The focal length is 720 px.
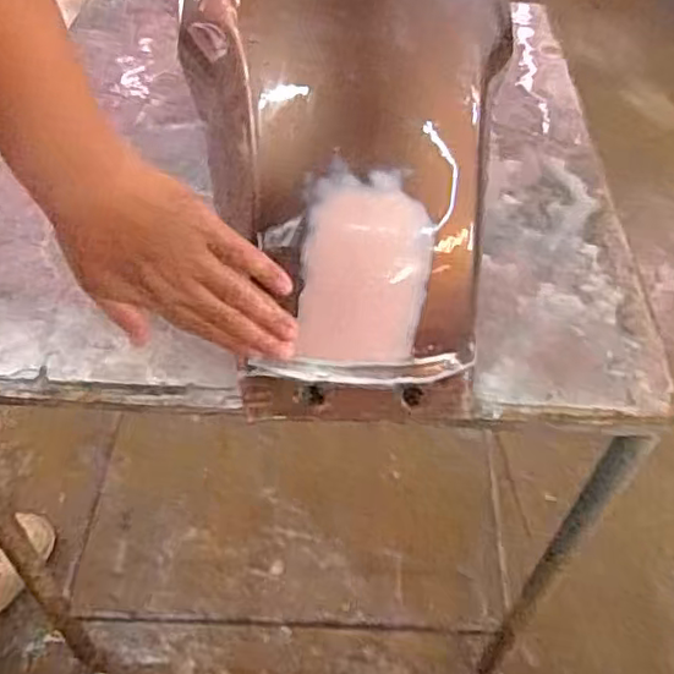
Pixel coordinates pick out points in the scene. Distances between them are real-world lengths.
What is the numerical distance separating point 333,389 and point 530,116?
0.407 m

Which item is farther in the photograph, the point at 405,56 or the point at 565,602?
the point at 565,602

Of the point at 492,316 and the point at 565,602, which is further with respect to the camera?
the point at 565,602

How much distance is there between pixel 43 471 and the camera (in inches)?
49.38

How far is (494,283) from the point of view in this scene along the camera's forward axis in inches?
23.80

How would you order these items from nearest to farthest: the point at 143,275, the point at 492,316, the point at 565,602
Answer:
the point at 143,275 < the point at 492,316 < the point at 565,602

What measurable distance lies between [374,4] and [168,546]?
37.00 inches

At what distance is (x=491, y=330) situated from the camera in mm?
582

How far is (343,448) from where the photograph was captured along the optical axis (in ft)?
4.275

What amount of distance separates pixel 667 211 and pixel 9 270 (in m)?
1.465

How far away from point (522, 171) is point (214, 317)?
0.360 metres

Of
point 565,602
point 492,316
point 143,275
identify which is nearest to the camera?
point 143,275

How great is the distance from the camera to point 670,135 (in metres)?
1.776

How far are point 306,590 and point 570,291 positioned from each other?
0.753 metres

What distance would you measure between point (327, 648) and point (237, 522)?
0.736 ft

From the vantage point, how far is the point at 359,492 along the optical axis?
1268 mm

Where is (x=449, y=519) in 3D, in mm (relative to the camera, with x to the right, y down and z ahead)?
(176, 265, 1232)

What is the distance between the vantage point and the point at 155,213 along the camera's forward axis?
17.46 inches

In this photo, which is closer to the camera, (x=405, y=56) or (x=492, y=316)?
(x=405, y=56)

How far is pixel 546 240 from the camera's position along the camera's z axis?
637 millimetres

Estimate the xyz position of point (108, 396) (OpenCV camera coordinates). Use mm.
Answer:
(-168, 36, 550)

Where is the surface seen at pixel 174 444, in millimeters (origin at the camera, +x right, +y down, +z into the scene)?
(-278, 164, 1297)

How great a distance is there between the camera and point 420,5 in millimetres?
509
